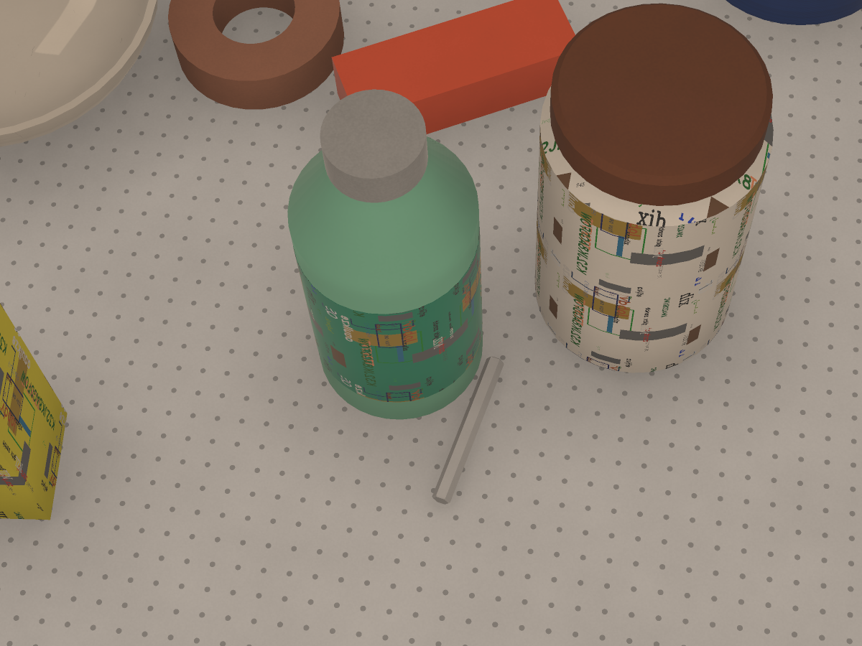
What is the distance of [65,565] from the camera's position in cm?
54.3

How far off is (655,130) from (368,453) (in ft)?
0.54

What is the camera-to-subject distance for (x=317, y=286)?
49.1 cm

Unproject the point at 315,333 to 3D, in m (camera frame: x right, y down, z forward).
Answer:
(-0.039, 0.003, 0.539)

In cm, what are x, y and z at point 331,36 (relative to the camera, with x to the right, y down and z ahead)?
(-3.8, -11.0, 61.4)

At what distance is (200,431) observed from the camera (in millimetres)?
563

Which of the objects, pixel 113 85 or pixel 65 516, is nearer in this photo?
pixel 65 516

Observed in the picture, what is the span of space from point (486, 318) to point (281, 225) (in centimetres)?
8.6

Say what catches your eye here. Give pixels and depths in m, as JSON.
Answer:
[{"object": "jar", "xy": [649, 184], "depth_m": 0.455}]

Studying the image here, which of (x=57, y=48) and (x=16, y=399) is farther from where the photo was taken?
(x=57, y=48)

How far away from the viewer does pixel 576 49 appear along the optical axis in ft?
1.56

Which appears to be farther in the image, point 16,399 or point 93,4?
point 93,4

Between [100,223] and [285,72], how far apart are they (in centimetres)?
9.0

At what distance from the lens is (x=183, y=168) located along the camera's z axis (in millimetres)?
612

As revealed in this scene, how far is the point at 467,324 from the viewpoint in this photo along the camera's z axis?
1.723 feet

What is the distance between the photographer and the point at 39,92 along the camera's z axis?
0.63m

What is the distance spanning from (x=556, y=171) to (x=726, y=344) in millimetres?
125

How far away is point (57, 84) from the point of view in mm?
628
